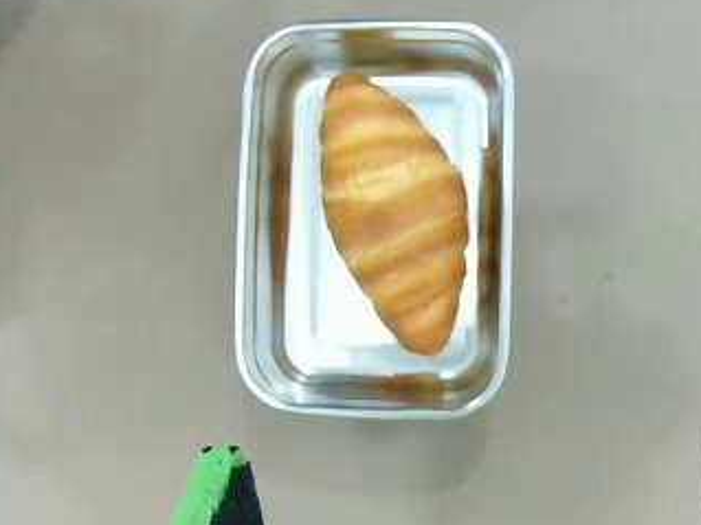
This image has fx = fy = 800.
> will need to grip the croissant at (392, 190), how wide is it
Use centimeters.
It's about 6.7 centimeters across.
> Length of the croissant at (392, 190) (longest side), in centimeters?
Around 11.8 centimeters, longest side.
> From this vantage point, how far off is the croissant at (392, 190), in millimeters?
Approximately 366 millimeters.
